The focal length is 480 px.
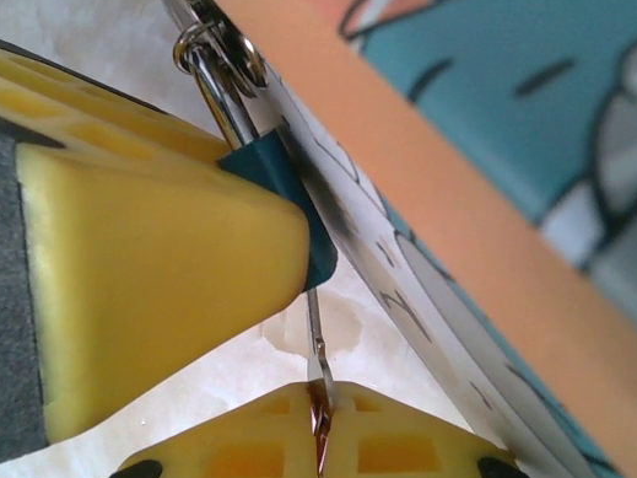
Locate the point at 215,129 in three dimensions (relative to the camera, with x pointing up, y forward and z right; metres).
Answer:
(0.045, 0.197, -0.043)

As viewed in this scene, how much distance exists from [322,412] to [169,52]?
0.196m

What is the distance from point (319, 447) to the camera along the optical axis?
2.81 inches

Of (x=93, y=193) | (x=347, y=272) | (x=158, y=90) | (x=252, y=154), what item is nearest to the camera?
(x=93, y=193)

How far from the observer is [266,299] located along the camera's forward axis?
2.80 inches

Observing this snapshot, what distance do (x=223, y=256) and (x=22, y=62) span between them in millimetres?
63

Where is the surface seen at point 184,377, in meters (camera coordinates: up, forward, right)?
(-0.053, 0.184, -0.051)

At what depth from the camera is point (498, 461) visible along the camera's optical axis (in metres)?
0.064

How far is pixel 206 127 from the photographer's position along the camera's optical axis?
0.658 feet

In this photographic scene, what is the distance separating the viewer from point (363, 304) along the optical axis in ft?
0.500

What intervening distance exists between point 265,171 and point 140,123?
2.7 centimetres

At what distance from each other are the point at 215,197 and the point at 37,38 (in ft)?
0.992

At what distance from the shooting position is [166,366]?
0.204ft

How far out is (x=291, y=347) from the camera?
0.163 metres

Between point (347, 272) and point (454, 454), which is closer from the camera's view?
point (454, 454)

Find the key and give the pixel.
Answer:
[313, 337]

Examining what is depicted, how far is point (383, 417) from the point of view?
7.6 cm

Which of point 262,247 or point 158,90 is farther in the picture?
point 158,90
